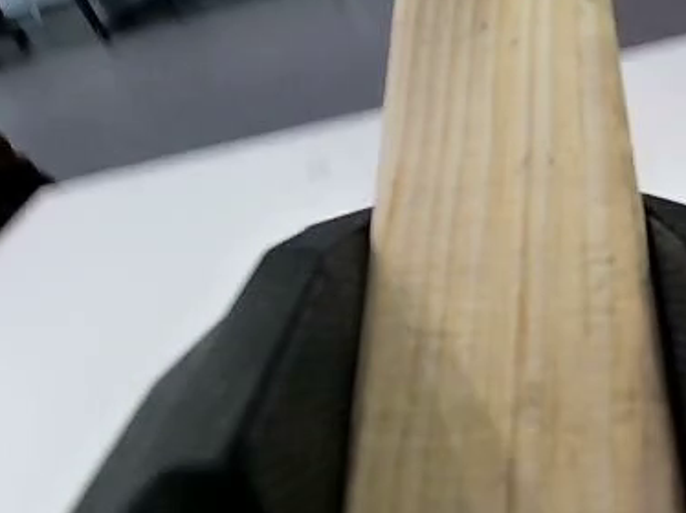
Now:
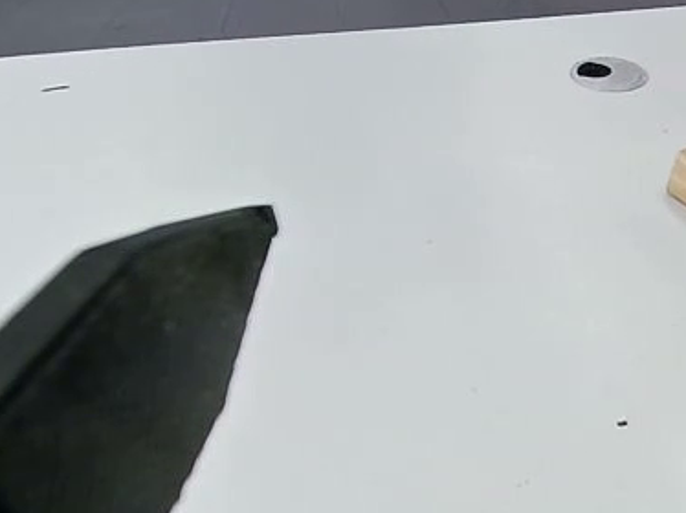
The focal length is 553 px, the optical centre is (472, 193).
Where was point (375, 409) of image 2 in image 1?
out of view
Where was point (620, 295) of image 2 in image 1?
out of view
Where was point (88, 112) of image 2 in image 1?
[343, 183]
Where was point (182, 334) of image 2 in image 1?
on the gripper
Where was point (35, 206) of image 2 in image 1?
hidden
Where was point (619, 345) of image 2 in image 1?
out of view
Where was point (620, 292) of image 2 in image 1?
out of view
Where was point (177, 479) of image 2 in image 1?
on the gripper
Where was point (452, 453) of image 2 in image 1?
out of view
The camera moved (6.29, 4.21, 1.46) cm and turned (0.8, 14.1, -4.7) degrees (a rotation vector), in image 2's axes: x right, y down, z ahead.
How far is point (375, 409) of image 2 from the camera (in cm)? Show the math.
Match in image 1: out of view, so can't triangulate
Estimated depth ≈ 21.3 cm
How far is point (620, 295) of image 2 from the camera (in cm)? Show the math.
Match in image 1: out of view, so can't triangulate
Estimated depth ≈ 26.0 cm
